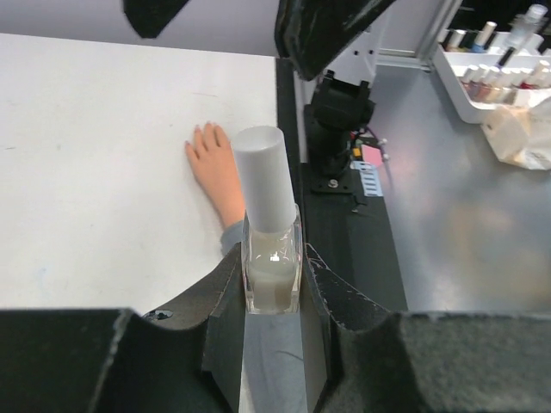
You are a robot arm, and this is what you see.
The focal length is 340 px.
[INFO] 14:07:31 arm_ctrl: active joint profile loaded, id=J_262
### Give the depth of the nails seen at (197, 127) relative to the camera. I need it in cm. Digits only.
56.2

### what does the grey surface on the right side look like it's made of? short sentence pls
It looks like it's made of smooth metal.

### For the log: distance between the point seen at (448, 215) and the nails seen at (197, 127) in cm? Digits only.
43.1

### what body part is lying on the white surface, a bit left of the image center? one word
hand

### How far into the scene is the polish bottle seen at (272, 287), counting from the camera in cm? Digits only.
11.7

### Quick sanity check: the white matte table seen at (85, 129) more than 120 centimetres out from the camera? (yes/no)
no

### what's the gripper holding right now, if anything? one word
bottle

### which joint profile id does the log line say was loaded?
J_262

